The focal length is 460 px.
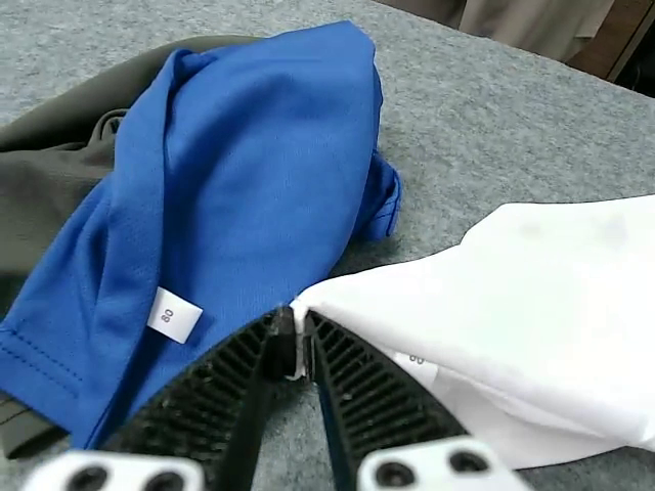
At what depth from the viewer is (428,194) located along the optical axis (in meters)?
0.258

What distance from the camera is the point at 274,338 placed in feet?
0.387

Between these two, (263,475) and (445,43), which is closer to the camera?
(263,475)

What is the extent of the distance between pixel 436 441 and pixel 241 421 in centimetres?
3.7

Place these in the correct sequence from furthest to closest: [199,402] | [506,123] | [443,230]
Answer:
[506,123], [443,230], [199,402]

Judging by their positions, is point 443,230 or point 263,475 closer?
point 263,475

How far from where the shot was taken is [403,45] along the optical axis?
36.4 centimetres

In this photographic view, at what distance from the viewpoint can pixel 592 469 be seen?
17.3cm

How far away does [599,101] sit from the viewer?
1.035 ft

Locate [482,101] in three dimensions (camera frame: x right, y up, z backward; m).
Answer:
(0.113, 0.093, -0.316)

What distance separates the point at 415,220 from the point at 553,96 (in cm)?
15.8

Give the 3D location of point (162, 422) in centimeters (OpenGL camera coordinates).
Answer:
(-2.8, -3.4, -8.6)

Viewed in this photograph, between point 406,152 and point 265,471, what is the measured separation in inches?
7.55

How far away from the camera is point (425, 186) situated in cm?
26.3

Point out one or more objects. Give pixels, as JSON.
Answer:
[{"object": "dark olive shirt", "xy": [51, 153]}, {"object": "white shirt", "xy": [532, 297]}, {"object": "blue shirt", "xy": [236, 174]}]

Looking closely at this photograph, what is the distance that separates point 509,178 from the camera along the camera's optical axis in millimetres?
268

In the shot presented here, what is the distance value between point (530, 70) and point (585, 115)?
58 mm

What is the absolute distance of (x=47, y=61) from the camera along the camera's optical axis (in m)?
0.348
